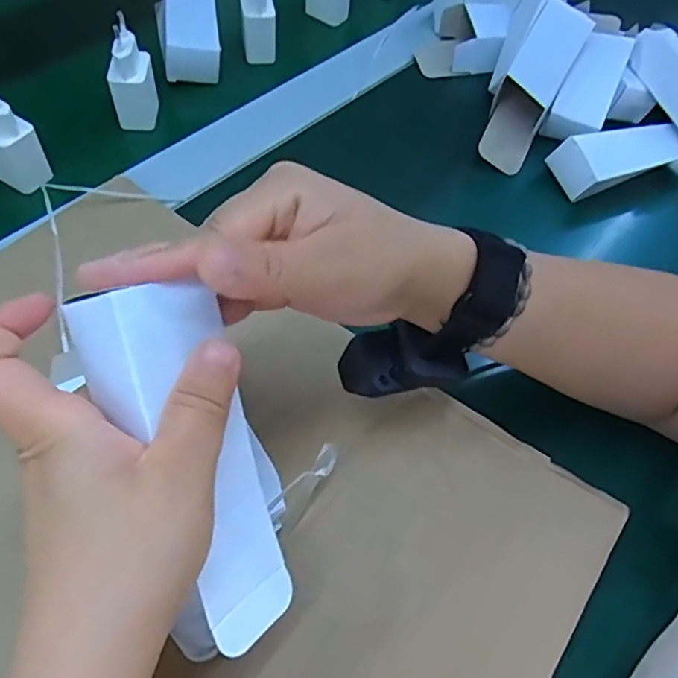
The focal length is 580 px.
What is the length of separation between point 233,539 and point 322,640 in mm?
121

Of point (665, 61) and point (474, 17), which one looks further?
point (474, 17)

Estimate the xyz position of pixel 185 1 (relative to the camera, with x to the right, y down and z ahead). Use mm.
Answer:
(-137, -301, 520)

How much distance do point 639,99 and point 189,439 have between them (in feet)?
1.627

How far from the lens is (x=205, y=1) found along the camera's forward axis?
0.520 metres

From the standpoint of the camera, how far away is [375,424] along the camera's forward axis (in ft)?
1.113

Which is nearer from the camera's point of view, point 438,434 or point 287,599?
point 287,599

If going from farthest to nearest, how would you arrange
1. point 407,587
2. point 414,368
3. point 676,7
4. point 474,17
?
point 676,7 → point 474,17 → point 407,587 → point 414,368

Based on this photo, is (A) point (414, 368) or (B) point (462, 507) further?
(B) point (462, 507)

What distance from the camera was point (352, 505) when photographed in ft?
1.088

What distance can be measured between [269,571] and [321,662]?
0.103m

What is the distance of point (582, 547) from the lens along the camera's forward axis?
0.311 metres

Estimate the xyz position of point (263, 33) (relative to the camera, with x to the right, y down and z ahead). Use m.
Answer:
(-0.067, -0.269, 0.514)

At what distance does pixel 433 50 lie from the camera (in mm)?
539

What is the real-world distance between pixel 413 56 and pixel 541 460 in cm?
39.0

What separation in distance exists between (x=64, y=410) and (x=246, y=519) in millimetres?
81

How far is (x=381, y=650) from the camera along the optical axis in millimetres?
305

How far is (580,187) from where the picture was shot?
0.445 meters

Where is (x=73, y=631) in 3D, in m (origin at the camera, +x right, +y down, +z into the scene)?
(-0.072, 0.079, 0.160)

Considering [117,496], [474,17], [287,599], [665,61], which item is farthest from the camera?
[474,17]

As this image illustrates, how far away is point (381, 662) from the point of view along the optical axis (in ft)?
0.991

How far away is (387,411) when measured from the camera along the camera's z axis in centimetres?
34.1

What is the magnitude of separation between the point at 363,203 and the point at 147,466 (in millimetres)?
129
